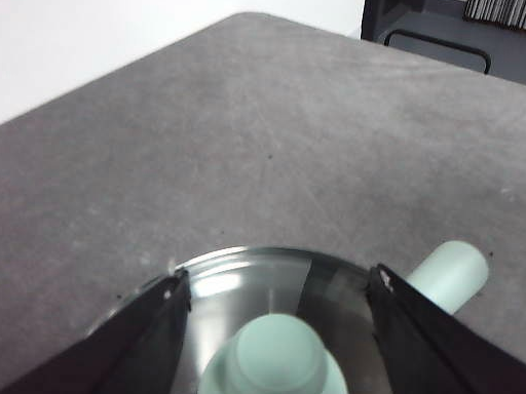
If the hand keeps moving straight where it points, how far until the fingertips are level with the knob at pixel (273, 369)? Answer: About 0.006 m along the axis.
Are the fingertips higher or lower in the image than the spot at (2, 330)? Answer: In the image, the fingertips appear higher than the spot at (2, 330).
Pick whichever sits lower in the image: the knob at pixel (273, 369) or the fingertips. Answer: In the image, the knob at pixel (273, 369) appears lower than the fingertips.
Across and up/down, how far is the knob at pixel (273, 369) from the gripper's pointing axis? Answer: The gripper should go 0.003 m to the left and 0.035 m down.
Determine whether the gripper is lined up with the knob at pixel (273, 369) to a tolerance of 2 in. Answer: Yep.
